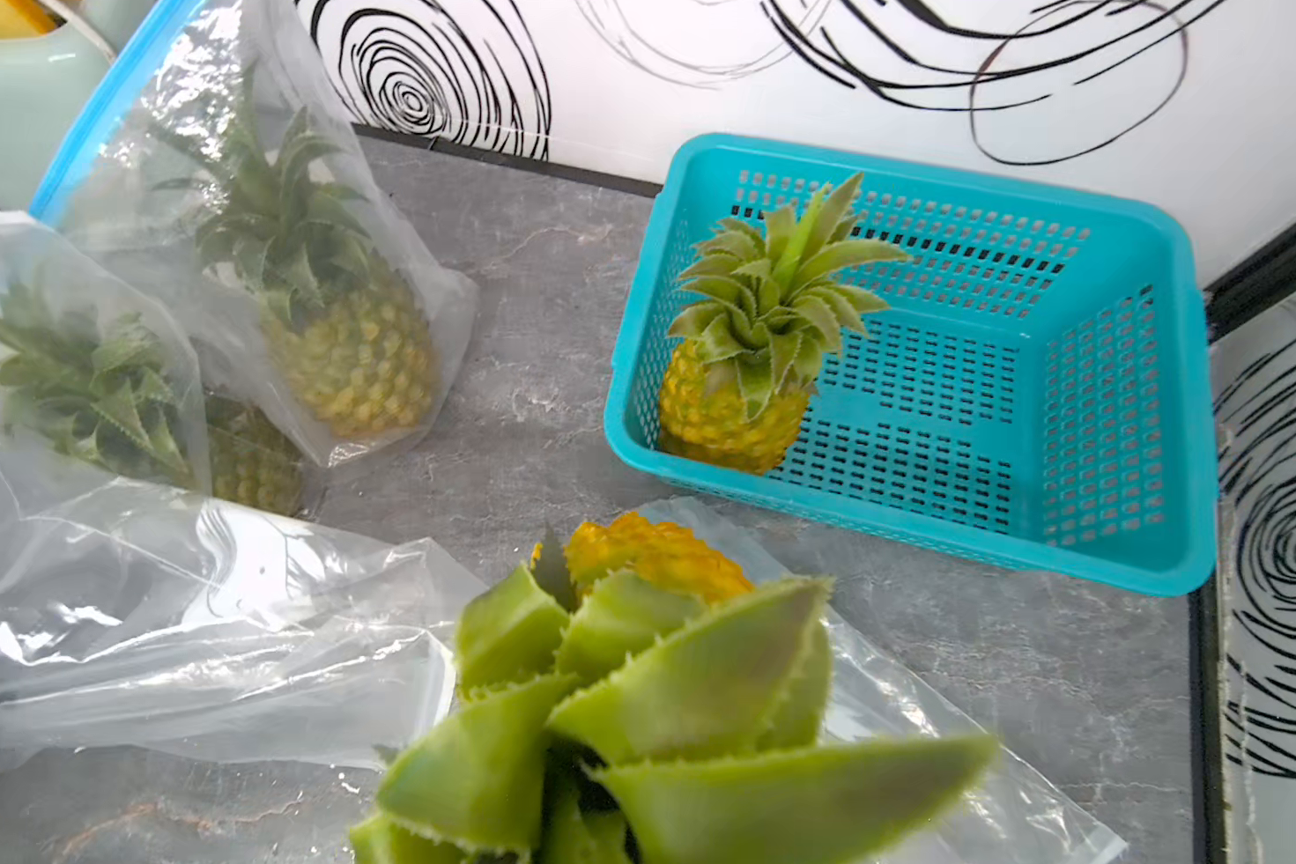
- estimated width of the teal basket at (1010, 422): 36.0 centimeters
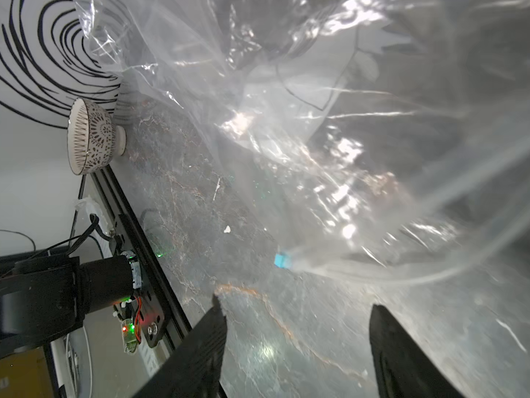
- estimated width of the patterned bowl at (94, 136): 9.8 centimeters
